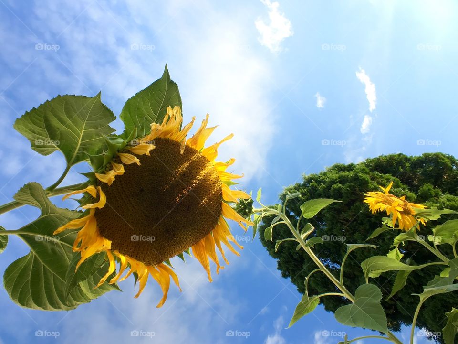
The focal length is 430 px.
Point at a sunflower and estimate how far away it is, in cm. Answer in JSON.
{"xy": [160, 205], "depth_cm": 60.5}
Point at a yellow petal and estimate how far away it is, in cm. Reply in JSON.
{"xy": [75, 223], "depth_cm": 55.5}
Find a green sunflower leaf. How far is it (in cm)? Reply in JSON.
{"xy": [47, 260], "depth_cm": 61.7}
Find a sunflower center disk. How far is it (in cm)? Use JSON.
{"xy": [161, 204], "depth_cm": 60.6}
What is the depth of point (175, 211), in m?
0.62
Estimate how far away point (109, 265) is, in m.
0.61
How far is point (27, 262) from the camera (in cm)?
63.1
